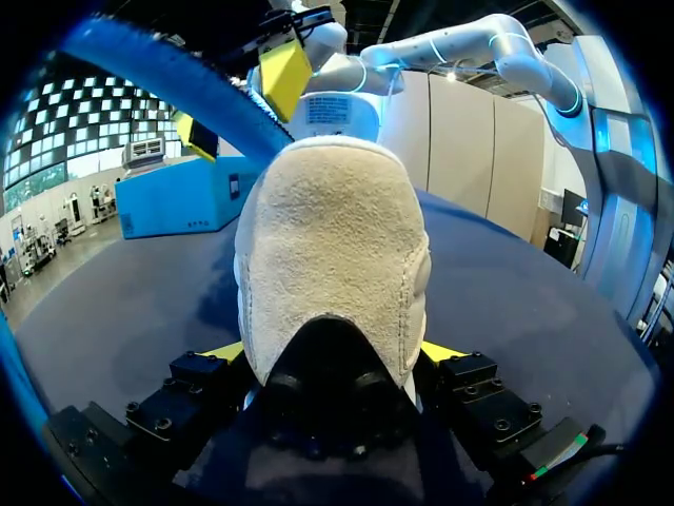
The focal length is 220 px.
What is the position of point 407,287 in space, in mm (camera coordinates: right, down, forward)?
(26, 10, 76)

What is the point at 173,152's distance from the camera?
4.35 meters

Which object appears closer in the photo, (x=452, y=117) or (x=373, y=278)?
(x=373, y=278)

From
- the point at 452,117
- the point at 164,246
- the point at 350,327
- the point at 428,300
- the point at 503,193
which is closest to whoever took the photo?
the point at 350,327

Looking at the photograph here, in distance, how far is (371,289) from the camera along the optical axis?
2.93 inches

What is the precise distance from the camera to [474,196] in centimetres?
201.5

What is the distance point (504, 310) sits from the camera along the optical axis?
0.17 metres

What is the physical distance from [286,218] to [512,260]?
0.35 meters

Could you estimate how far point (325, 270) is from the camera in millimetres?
74

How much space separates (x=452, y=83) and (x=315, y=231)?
102.99 inches

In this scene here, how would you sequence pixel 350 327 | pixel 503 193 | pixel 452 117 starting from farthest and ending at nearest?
1. pixel 503 193
2. pixel 452 117
3. pixel 350 327

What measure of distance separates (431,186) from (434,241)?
203.2 cm

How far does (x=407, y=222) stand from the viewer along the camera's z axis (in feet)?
0.26

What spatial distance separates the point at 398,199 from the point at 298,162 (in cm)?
3.8

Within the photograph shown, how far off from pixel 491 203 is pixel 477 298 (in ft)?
8.26

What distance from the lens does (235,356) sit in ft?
0.29

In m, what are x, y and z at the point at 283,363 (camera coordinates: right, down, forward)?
(-0.017, 0.035, 0.067)

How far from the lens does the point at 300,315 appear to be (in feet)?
0.24

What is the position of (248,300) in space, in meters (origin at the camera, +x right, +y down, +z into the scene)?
(-0.033, 0.016, 0.078)

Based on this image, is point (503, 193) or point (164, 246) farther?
point (503, 193)

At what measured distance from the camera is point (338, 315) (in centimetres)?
7.3

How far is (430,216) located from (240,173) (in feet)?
1.51
